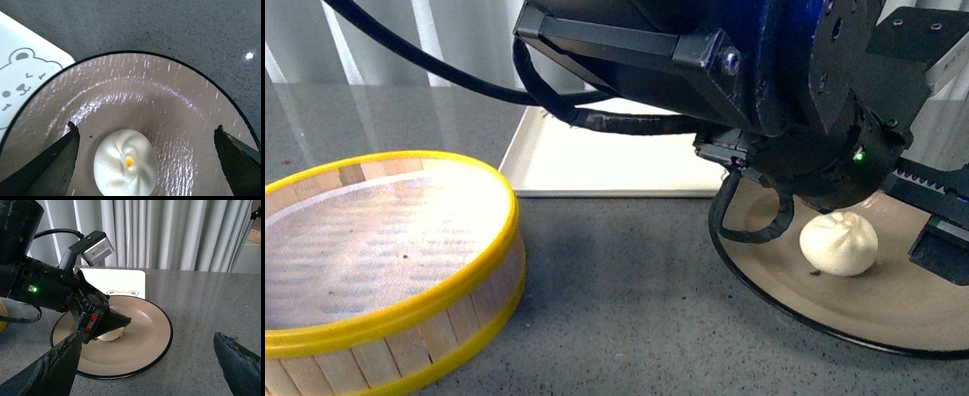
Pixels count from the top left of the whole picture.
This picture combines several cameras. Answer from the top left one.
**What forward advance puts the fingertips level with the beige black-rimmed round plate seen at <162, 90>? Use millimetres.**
82 millimetres

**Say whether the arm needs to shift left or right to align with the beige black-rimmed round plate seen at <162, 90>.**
right

